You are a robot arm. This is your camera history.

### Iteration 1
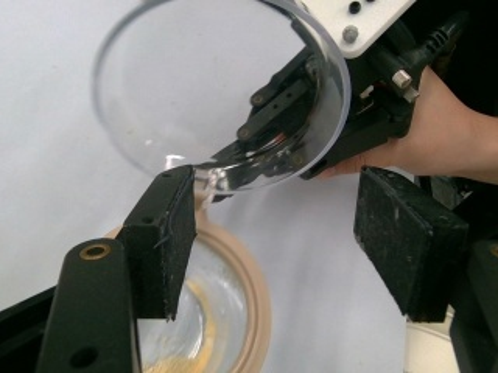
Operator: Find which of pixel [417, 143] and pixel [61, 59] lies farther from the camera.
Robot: pixel [61, 59]
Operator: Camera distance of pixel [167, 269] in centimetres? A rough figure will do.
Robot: 8 cm
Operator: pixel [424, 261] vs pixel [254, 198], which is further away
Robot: pixel [254, 198]

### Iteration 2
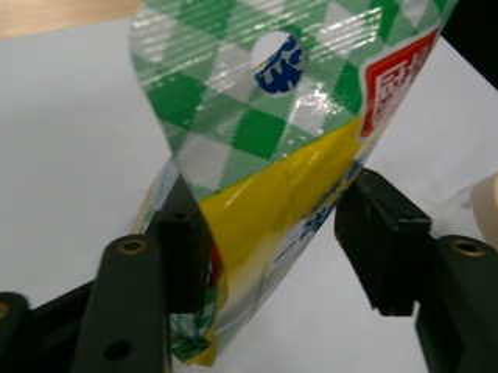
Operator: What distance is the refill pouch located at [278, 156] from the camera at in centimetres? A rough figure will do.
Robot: 7 cm
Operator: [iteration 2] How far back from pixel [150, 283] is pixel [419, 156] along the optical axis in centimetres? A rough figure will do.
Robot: 30 cm
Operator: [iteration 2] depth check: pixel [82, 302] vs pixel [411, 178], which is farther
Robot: pixel [411, 178]
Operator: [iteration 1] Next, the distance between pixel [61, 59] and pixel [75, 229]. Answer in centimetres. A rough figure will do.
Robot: 14 cm
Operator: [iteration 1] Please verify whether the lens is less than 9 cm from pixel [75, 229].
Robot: no
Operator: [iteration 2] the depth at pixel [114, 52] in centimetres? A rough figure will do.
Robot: 27 cm
